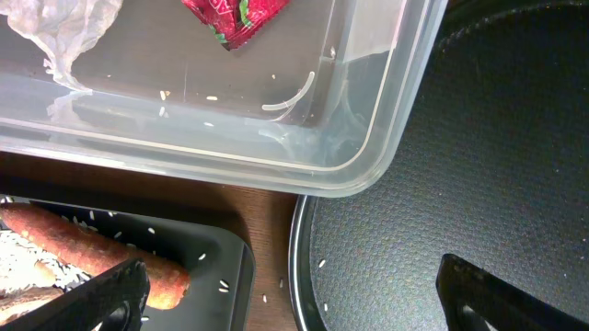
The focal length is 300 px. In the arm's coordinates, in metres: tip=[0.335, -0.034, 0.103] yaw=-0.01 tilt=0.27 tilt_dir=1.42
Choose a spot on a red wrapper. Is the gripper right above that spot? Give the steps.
Red wrapper: at (235, 17)
Going straight down, the gripper lands at: (287, 186)
Error right in the picture ~ -0.030 m
Error up in the picture ~ 0.101 m
Picture right, in the arm's axes = (cos(yaw), sin(yaw)) = (cos(-0.01), sin(-0.01)) = (1.000, -0.010)
Picture up, in the arm's axes = (-sin(yaw), cos(yaw)) = (0.010, 1.000)
Move = error right * picture right + error up * picture up = -0.030 * (1.000, -0.010) + 0.101 * (0.010, 1.000) = (-0.029, 0.101) m
Goal = tip + move = (0.335, -0.034) + (-0.029, 0.101) = (0.306, 0.067) m
Length of the move = sqrt((-0.029)**2 + 0.101**2) = 0.105 m
Lined up (within 0.02 m)? 0.105 >= 0.02, so no
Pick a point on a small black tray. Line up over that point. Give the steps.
Small black tray: at (221, 248)
Going straight down, the gripper lands at: (287, 186)
Error right in the picture ~ -0.046 m
Error up in the picture ~ -0.045 m
Picture right, in the arm's axes = (cos(yaw), sin(yaw)) = (cos(-0.01), sin(-0.01)) = (1.000, -0.010)
Picture up, in the arm's axes = (-sin(yaw), cos(yaw)) = (0.010, 1.000)
Move = error right * picture right + error up * picture up = -0.046 * (1.000, -0.010) + (-0.045) * (0.010, 1.000) = (-0.046, -0.045) m
Goal = tip + move = (0.335, -0.034) + (-0.046, -0.045) = (0.289, -0.079) m
Length of the move = sqrt((-0.046)**2 + (-0.045)**2) = 0.064 m
Lined up to begin with (within 0.02 m)? 0.064 >= 0.02, so no
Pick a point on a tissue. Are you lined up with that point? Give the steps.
Tissue: at (64, 33)
Going straight down, the gripper lands at: (287, 186)
Error right in the picture ~ -0.122 m
Error up in the picture ~ 0.090 m
Picture right, in the arm's axes = (cos(yaw), sin(yaw)) = (cos(-0.01), sin(-0.01)) = (1.000, -0.010)
Picture up, in the arm's axes = (-sin(yaw), cos(yaw)) = (0.010, 1.000)
Move = error right * picture right + error up * picture up = -0.122 * (1.000, -0.010) + 0.090 * (0.010, 1.000) = (-0.121, 0.091) m
Goal = tip + move = (0.335, -0.034) + (-0.121, 0.091) = (0.214, 0.057) m
Length of the move = sqrt((-0.121)**2 + 0.091**2) = 0.151 m
Lined up (within 0.02 m)? 0.151 >= 0.02, so no
